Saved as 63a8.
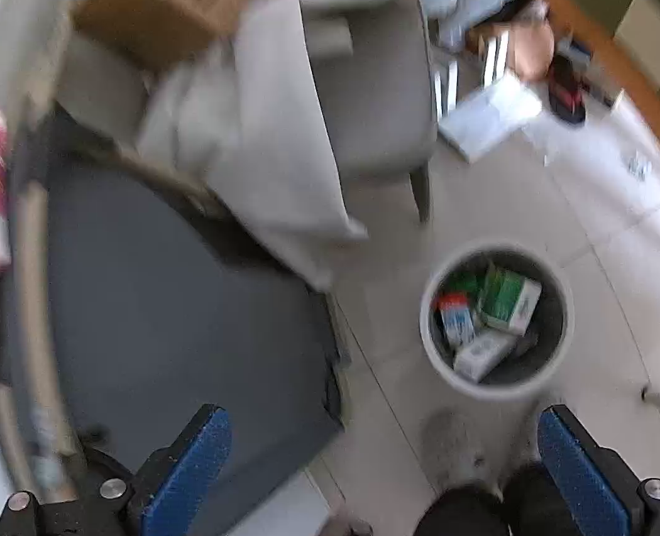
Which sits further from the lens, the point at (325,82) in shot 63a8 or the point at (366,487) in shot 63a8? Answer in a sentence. The more distant is the point at (366,487) in shot 63a8.
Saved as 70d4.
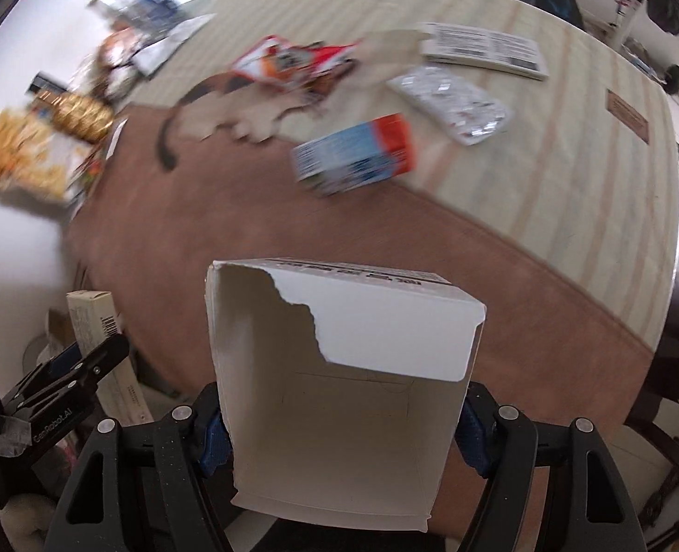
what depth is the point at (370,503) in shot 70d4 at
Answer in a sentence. It's about 0.079 m away.
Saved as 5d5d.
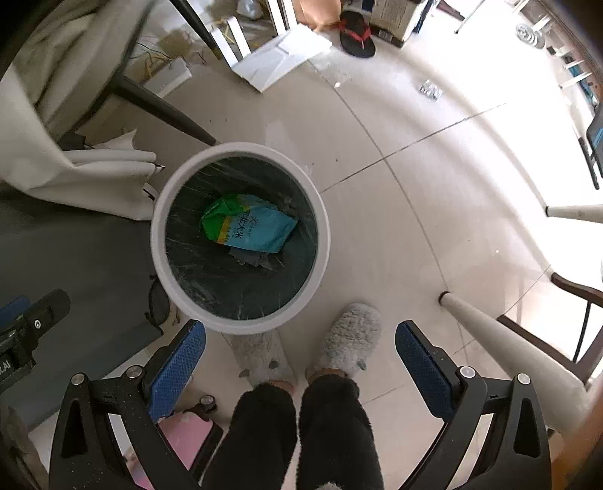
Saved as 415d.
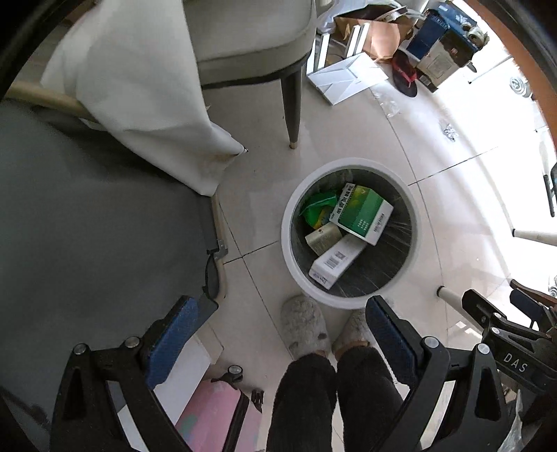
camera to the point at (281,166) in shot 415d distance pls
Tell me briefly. 0.587 m from the camera.
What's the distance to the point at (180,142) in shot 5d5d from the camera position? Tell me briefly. Estimated at 0.375 m.
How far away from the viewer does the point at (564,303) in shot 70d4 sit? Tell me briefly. Somewhere near 0.217 m.
